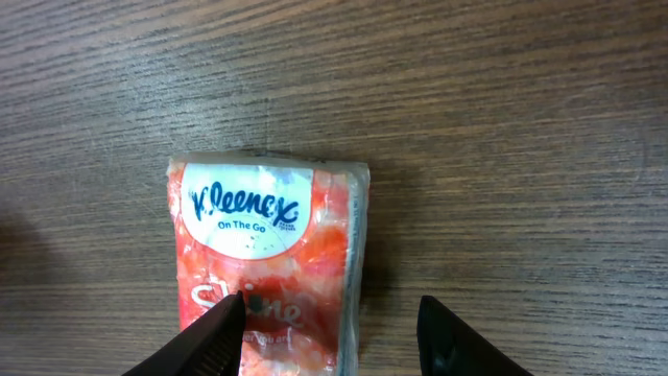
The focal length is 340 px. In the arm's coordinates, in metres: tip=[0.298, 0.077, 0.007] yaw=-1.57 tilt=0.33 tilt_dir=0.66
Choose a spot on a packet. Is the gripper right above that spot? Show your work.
Packet: pixel (267, 212)
Going straight down, the gripper lands at: (329, 311)
Offset right in the image ≈ -0.014 m
Offset up in the image ≈ 0.030 m
Image right, in the arm's axes = (cos(yaw), sin(yaw)) = (cos(-1.57), sin(-1.57)) = (0.001, -1.000)
Image up, in the arm's axes = (-sin(yaw), cos(yaw)) = (1.000, 0.001)
Move = offset right × image right + offset up × image up = -0.014 × (0.001, -1.000) + 0.030 × (1.000, 0.001) = (0.030, 0.014) m
Goal = tip + move = (0.298, 0.077) + (0.030, 0.014) = (0.328, 0.091) m
Length of the move = √(0.030² + 0.014²) = 0.033 m
Lined up (within 0.02 m)? 0.033 ≥ 0.02, so no
